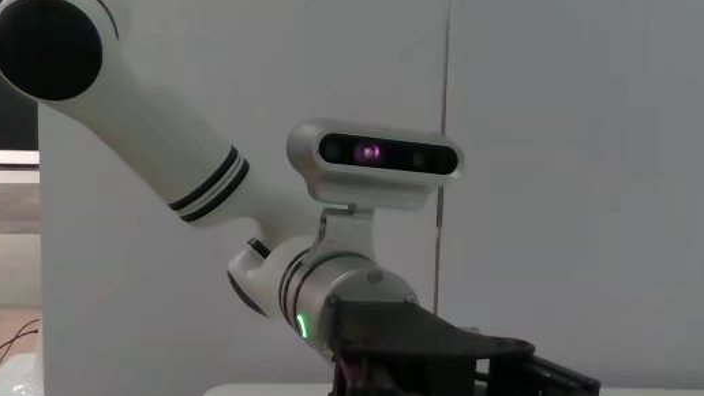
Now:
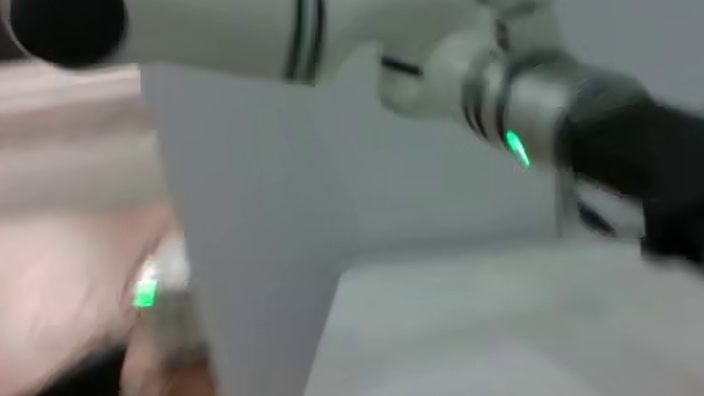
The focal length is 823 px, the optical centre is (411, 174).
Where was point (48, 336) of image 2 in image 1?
out of view
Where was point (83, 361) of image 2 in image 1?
out of view
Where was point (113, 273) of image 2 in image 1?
out of view
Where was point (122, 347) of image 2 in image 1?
out of view
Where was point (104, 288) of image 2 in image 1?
out of view
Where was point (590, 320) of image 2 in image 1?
out of view
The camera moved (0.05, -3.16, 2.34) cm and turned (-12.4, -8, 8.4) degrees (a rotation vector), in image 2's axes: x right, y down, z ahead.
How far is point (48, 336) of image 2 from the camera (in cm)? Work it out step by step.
Same point in image 1: out of view, so can't triangulate
Depth by eye ≈ 214.2 cm
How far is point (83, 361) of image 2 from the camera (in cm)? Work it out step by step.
Same point in image 1: out of view, so can't triangulate
Depth by eye ≈ 198.8 cm
